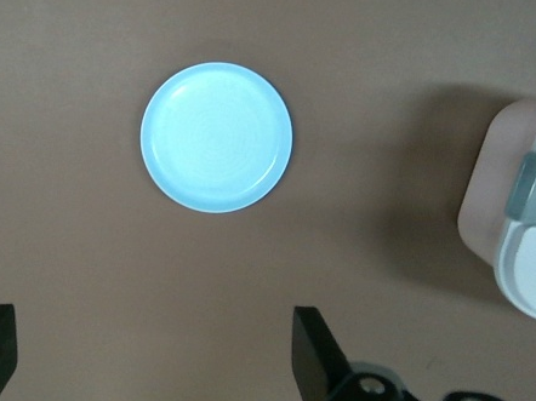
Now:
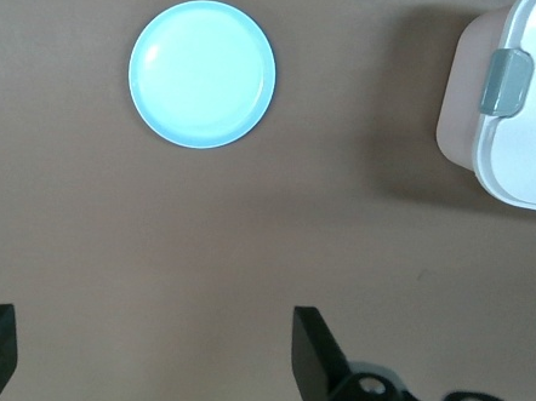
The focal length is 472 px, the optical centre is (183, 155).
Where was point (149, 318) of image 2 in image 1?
[141, 377]
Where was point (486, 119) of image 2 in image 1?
[512, 224]
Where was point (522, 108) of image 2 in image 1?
out of view
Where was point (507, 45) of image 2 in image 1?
out of view
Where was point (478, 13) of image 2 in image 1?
[514, 99]
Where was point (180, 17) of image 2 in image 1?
[199, 77]
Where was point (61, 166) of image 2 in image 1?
[65, 214]
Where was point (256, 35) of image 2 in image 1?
[275, 102]
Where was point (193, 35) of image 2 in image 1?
[210, 96]
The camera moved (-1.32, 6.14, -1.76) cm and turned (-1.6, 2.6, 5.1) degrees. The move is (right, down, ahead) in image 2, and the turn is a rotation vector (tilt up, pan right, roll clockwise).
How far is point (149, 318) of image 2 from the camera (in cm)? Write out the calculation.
Same point in image 1: (141, 377)
Lens distortion: small
Without the rotation = (141, 377) rotated by (1.6, -2.6, -5.1) degrees = (139, 366)
Shift in y = 366 − 318 = 48 px
Pixels from centre = 366 − 155 = 211 px
Depth = (focal length × move down − pixels from centre × move ahead) / shift = (472 × 6.14 − 211 × (-1.76)) / 48 = (2898.08 − (-371.36)) / 48 = 3269.44 / 48 = 68.1 cm
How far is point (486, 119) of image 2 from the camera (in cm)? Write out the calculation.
Same point in image 1: (512, 224)
Lens distortion: small
Without the rotation = (512, 224) rotated by (1.6, -2.6, -5.1) degrees = (484, 181)
Shift in y = 181 − 119 = 62 px
Pixels from centre = 181 − 155 = 26 px
Depth = (focal length × move down − pixels from centre × move ahead) / shift = (472 × 6.14 − 26 × (-1.76)) / 62 = (2898.08 − (-45.76)) / 62 = 2943.84 / 62 = 47.5 cm
